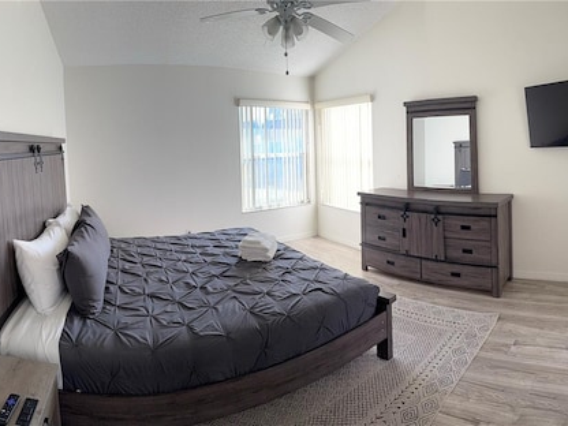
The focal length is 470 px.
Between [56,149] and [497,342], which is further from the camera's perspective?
[56,149]

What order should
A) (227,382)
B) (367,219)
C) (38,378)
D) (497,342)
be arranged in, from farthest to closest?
(367,219)
(497,342)
(227,382)
(38,378)

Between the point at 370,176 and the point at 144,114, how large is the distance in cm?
277

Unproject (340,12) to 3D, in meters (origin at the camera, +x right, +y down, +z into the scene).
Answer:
(0.58, -2.05, 4.81)

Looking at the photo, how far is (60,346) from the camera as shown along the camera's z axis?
6.79 ft

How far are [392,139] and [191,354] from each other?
12.8 ft

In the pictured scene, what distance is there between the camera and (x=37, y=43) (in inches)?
145

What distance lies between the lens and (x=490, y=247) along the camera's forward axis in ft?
13.0

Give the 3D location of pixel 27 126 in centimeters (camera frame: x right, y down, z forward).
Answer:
(-180, -61, 330)

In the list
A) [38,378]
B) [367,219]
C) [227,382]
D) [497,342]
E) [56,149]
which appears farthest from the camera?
[367,219]

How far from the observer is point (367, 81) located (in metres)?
5.53

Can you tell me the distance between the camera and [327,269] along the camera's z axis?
10.1 ft

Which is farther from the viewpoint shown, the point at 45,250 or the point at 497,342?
the point at 497,342

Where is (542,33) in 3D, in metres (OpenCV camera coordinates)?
(2.26, -1.57, 4.09)

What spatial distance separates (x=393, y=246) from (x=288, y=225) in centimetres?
219

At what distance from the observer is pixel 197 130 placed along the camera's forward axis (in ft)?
18.2

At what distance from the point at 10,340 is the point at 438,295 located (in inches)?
128

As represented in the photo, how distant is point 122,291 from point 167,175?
9.41ft

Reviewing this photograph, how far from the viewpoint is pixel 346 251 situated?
19.2 ft

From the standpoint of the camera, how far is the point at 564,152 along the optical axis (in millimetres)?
4113

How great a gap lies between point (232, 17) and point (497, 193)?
2.91 meters

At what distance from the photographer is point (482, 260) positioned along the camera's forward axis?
401 centimetres

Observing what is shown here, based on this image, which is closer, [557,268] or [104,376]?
[104,376]
